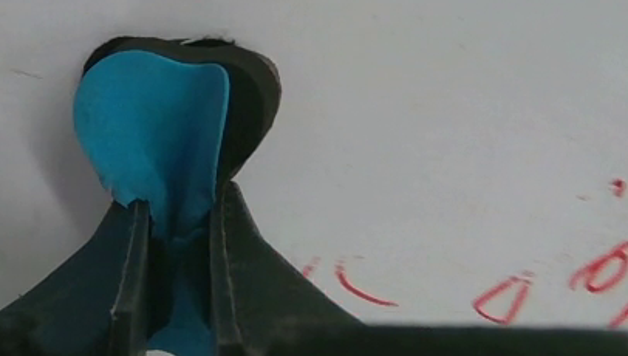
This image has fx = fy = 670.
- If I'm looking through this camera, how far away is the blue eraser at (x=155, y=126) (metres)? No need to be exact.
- Roughly 0.12 metres.
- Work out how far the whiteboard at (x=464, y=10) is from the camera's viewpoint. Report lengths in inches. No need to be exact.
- Roughly 6 inches.
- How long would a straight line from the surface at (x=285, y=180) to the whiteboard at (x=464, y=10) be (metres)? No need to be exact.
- Roughly 0.06 metres.
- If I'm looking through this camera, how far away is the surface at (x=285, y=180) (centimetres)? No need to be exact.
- Roughly 16 centimetres.
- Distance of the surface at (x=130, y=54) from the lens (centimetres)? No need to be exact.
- Roughly 11 centimetres.
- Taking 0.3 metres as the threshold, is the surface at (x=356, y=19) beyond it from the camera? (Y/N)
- N.
